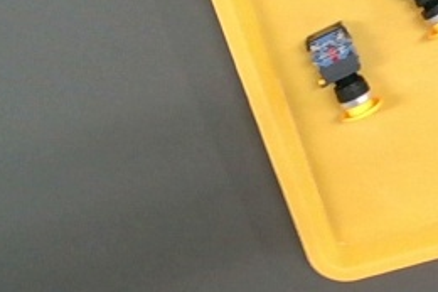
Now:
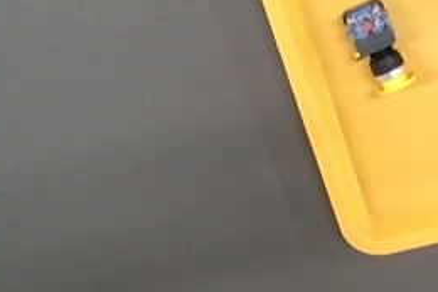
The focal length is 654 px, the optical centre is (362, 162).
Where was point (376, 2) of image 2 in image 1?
[340, 28]
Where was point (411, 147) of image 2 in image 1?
[378, 172]
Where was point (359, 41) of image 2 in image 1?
[324, 68]
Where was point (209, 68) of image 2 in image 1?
[167, 97]
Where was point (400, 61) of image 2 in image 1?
[365, 87]
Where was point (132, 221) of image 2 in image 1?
[88, 257]
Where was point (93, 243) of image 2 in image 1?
[47, 281]
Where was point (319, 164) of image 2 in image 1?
[285, 193]
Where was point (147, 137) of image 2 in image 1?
[102, 170]
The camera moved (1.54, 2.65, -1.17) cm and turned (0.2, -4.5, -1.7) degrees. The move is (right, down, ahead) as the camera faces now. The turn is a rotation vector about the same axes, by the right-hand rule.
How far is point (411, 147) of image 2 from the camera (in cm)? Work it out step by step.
Same point in image 1: (378, 172)
Lens distortion: small
Corrected for the turn = (378, 172) rotated by (-0.2, 4.5, 1.7) degrees = (429, 176)
Parallax in y = 176 - 147 = 29 px
Pixels from centre = 176 - 162 = 14 px
Depth = (focal length × move down - pixels from centre × move ahead) / parallax = (654 × 2.65 - 14 × (-1.17)) / 29 = (1733.1 - (-16.38)) / 29 = 1749.48 / 29 = 60.3 cm
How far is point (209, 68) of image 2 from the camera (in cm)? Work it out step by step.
Same point in image 1: (167, 97)
Lens distortion: small
Corrected for the turn = (167, 97) rotated by (-0.2, 4.5, 1.7) degrees = (224, 96)
Parallax in y = 96 - 68 = 28 px
Pixels from centre = 96 - 162 = -66 px
Depth = (focal length × move down - pixels from centre × move ahead) / parallax = (654 × 2.65 - (-66) × (-1.17)) / 28 = (1733.1 - 77.22) / 28 = 1655.88 / 28 = 59.1 cm
